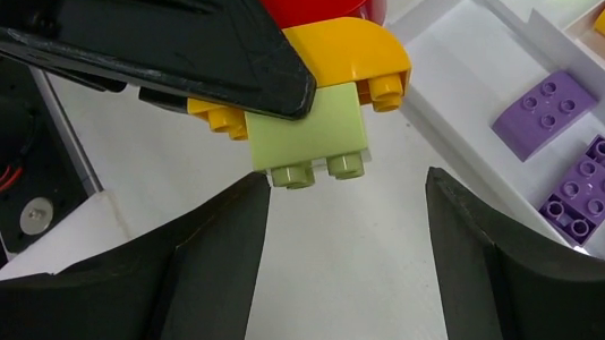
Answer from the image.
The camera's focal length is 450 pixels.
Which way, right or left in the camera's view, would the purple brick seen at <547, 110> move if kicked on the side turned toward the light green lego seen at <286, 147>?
Right.
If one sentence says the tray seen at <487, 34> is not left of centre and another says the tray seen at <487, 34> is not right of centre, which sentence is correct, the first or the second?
The first.
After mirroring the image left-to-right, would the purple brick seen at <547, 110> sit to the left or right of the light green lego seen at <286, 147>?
Left.
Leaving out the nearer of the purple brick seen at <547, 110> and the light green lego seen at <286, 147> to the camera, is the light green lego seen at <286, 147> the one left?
No.
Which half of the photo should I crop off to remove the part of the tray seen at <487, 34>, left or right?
Right.
